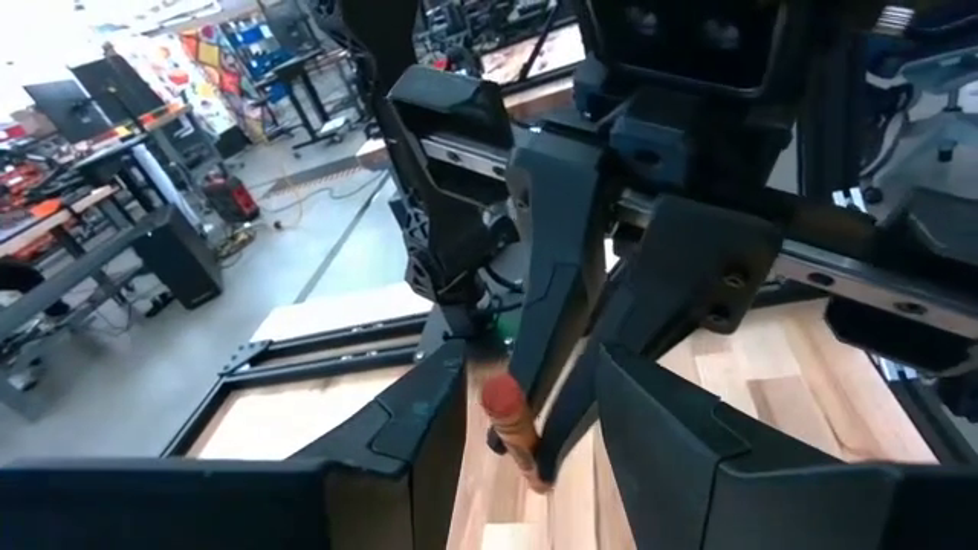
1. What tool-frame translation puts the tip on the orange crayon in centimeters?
1 cm to the left, 0 cm down, 1 cm back
